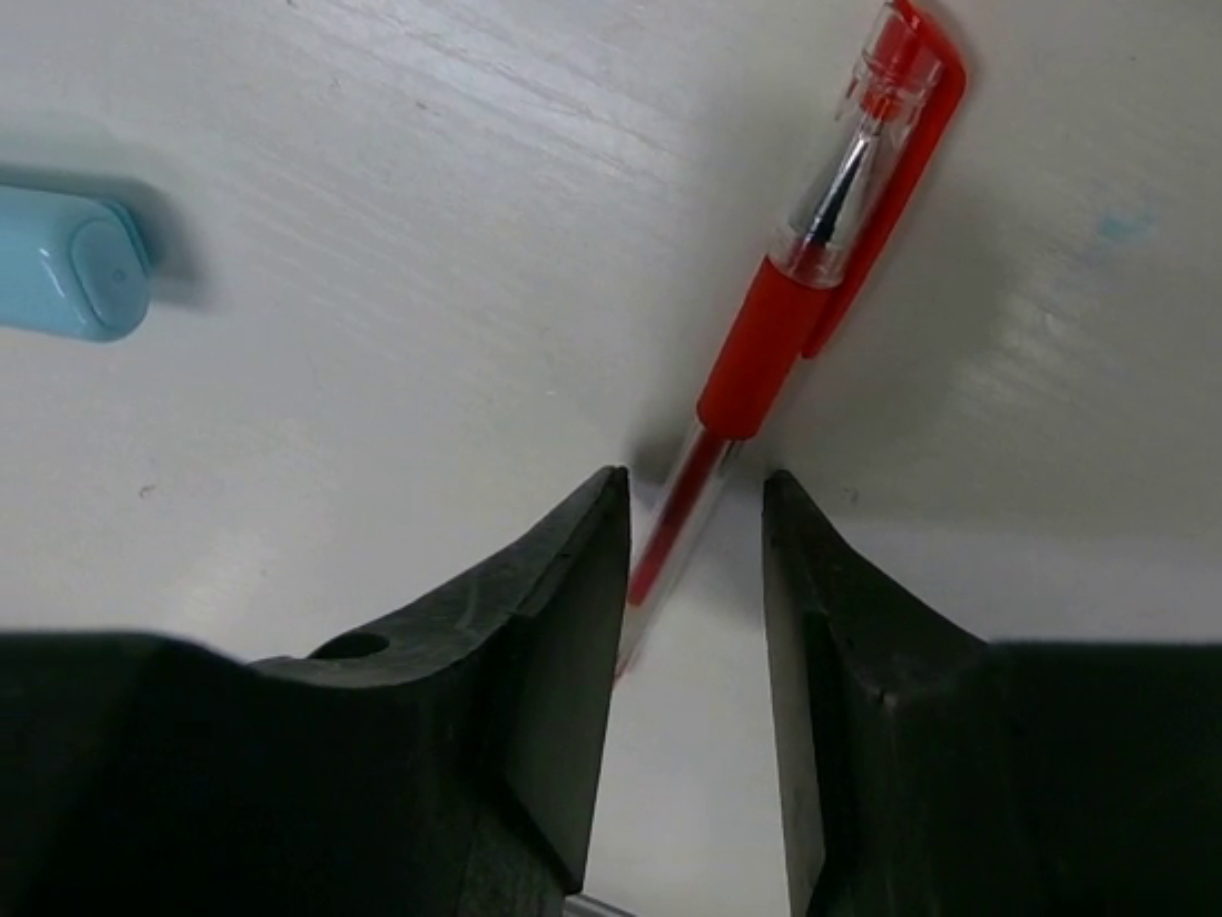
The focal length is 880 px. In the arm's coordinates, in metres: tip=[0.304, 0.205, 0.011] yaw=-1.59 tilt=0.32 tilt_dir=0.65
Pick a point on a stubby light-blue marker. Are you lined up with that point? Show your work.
Stubby light-blue marker: pixel (72, 261)
Spot straight below the gripper: (693, 488)
Gap right in the image ≈ -0.090 m
Gap up in the image ≈ 0.042 m
Image right, in the arm's axes = (cos(yaw), sin(yaw)) = (cos(-1.59), sin(-1.59)) = (-0.019, -1.000)
Image up, in the arm's axes = (-sin(yaw), cos(yaw)) = (1.000, -0.019)
Move = gap right · image right + gap up · image up = -0.090 · (-0.019, -1.000) + 0.042 · (1.000, -0.019) = (0.044, 0.089) m
Target = tip + move = (0.304, 0.205) + (0.044, 0.089) = (0.348, 0.294) m
Distance to move = √(0.044² + 0.089²) = 0.099 m
Lined up (within 0.02 m)? 0.099 ≥ 0.02, so no
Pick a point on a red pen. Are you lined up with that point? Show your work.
Red pen: pixel (909, 76)
Spot straight below the gripper: (693, 488)
Gap right in the image ≈ 0.028 m
Gap up in the image ≈ 0.072 m
Image right, in the arm's axes = (cos(yaw), sin(yaw)) = (cos(-1.59), sin(-1.59)) = (-0.019, -1.000)
Image up, in the arm's axes = (-sin(yaw), cos(yaw)) = (1.000, -0.019)
Move = gap right · image right + gap up · image up = 0.028 · (-0.019, -1.000) + 0.072 · (1.000, -0.019) = (0.071, -0.029) m
Target = tip + move = (0.304, 0.205) + (0.071, -0.029) = (0.375, 0.176) m
Distance to move = √(0.071² + (-0.029)²) = 0.077 m
Lined up (within 0.02 m)? 0.077 ≥ 0.02, so no
